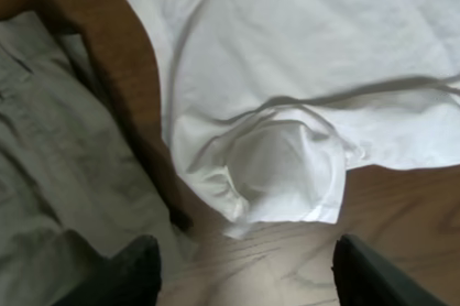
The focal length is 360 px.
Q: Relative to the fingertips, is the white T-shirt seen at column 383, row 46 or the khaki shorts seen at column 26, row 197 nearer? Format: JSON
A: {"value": "khaki shorts"}
